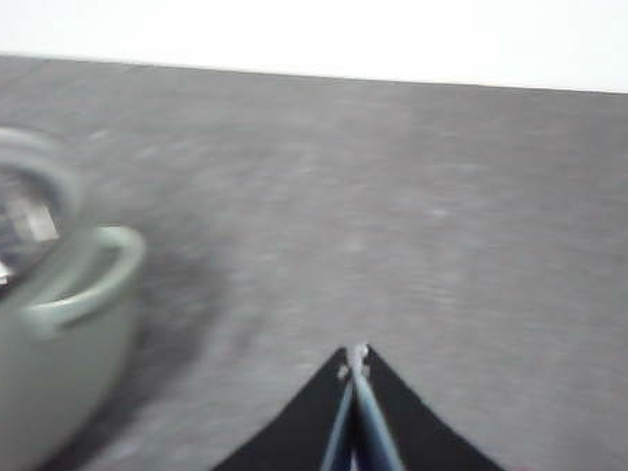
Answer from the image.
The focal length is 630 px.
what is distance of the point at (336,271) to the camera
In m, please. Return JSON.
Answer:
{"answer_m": 0.516}
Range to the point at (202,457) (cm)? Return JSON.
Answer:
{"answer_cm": 39.0}
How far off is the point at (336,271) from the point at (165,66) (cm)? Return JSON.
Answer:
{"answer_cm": 51.3}
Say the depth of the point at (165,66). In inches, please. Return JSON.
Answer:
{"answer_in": 35.2}
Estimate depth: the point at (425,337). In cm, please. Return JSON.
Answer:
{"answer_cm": 44.8}
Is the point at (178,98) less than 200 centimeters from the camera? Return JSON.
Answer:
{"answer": true}
